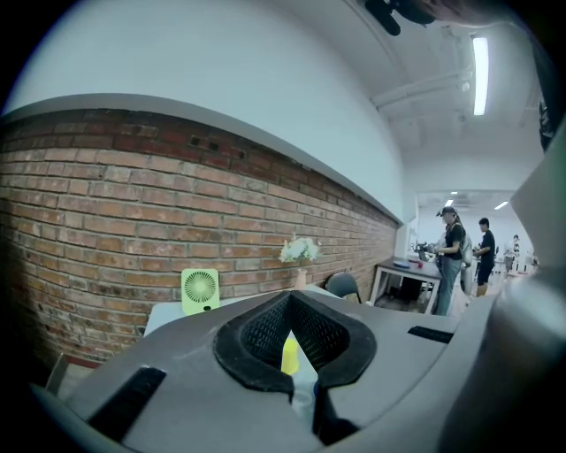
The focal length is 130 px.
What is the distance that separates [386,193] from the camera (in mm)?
1226

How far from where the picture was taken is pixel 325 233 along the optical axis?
0.854 meters

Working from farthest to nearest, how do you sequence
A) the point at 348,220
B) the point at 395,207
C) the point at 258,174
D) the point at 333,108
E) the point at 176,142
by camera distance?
1. the point at 395,207
2. the point at 348,220
3. the point at 333,108
4. the point at 258,174
5. the point at 176,142

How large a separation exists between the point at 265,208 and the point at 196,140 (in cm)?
40.0

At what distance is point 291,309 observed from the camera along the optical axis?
0.324 ft

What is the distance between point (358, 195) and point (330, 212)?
0.365 meters

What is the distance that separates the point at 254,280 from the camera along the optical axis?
575 millimetres

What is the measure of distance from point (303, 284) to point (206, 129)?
2.702ft

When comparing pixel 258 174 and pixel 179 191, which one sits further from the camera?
pixel 258 174

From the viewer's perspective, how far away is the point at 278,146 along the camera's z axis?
516 mm

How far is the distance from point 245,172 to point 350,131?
2.535 feet

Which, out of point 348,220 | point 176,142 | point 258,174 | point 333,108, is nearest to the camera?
point 176,142

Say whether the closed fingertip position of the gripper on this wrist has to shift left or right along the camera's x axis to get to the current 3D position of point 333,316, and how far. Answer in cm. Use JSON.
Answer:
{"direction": "right", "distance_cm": 1.9}

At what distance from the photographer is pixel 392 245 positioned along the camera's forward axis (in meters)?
2.055

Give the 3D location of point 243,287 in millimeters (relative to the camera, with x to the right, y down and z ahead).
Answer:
(-193, 277, 545)

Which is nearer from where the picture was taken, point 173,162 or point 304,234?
point 173,162

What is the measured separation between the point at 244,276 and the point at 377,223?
157.6 centimetres

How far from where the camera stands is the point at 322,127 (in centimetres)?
58.9

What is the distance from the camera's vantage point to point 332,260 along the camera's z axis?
922 millimetres

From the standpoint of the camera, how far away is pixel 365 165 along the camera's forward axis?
2.925ft

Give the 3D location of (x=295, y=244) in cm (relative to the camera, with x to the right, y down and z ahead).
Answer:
(3.7, 8.5, 58.2)

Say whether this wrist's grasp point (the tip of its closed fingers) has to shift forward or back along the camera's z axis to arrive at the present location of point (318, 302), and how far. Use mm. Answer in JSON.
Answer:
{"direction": "back", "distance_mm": 23}

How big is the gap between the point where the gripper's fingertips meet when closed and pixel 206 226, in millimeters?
463

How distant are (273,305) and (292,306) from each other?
0.020m

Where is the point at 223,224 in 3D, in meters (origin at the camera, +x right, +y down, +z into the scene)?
(-0.248, -0.004, 0.491)

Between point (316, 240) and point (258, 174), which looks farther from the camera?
point (316, 240)

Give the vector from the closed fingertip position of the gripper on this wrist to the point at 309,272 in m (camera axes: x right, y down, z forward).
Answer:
(0.129, 0.232, 0.677)
